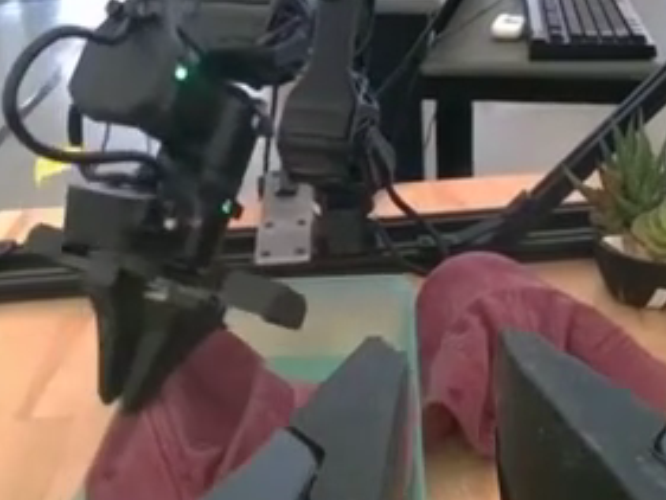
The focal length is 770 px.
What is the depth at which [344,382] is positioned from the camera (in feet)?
0.284

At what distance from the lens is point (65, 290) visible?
2.315ft

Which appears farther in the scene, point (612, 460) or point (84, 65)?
point (84, 65)

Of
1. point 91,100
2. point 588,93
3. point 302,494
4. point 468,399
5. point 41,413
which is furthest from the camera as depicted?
point 588,93

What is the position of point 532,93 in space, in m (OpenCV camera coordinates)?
(0.259, -0.203, 0.978)

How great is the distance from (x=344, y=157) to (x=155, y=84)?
25.2cm

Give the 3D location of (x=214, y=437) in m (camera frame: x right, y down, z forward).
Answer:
(-0.070, 0.111, 0.466)

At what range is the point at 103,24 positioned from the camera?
0.425 m

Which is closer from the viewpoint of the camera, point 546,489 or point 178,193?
point 546,489

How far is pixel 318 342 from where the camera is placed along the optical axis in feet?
2.026

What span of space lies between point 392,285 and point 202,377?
0.799ft

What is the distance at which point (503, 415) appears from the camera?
0.313 feet

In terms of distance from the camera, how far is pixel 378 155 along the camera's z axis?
2.186 feet

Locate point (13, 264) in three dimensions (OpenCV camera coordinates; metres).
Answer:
(-0.298, 0.013, 0.732)

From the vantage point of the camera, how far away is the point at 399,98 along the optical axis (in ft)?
3.398

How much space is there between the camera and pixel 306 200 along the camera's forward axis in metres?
0.763

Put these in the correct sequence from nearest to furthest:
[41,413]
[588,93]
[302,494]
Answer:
1. [302,494]
2. [41,413]
3. [588,93]

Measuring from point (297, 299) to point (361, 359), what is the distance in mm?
351

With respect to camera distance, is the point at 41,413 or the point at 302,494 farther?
the point at 41,413

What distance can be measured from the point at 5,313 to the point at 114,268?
0.282m

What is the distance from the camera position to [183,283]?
462mm

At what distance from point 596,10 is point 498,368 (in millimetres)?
1081

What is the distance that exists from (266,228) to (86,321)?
0.181 metres
